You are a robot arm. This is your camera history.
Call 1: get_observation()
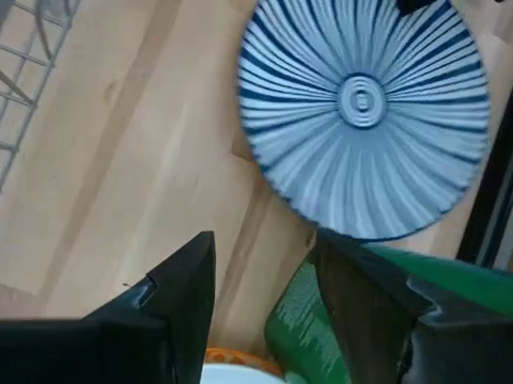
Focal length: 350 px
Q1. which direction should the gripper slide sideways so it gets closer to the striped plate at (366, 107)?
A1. right

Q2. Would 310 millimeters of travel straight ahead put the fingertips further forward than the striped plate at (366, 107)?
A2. Yes

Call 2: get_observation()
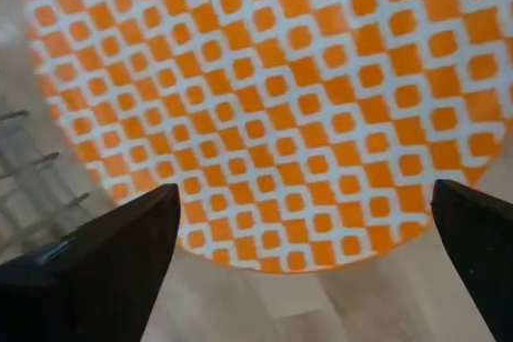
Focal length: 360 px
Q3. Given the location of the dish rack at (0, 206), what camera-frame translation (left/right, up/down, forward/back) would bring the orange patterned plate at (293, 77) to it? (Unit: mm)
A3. left by 206, then down by 75, then forward by 98

